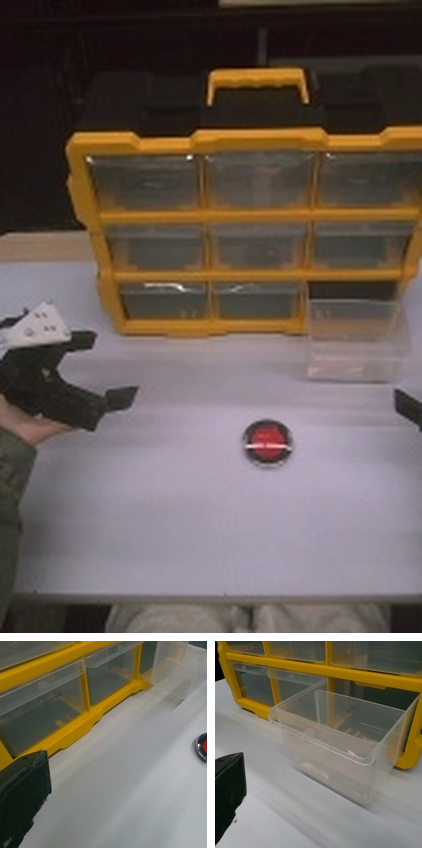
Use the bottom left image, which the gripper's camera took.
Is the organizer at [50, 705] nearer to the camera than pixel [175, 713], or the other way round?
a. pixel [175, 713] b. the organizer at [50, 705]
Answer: b
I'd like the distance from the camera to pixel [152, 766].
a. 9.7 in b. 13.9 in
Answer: a
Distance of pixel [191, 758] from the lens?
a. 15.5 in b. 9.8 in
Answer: b
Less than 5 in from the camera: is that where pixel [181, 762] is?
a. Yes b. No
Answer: b
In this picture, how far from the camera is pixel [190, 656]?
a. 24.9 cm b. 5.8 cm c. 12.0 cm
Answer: a
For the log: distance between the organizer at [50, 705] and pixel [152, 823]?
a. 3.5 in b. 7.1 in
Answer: b
